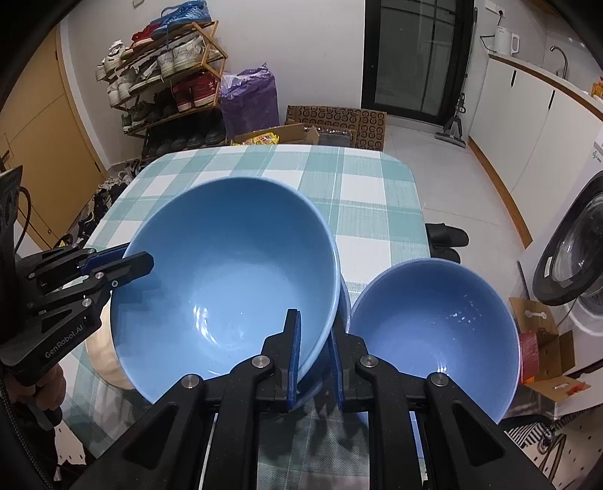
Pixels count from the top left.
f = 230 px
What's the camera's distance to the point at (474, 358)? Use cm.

18.2

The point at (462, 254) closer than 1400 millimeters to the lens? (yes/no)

yes

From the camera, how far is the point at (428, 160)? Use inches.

48.8

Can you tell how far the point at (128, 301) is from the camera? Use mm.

140

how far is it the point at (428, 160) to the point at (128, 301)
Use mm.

1561

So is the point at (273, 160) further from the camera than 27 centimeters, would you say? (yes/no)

yes

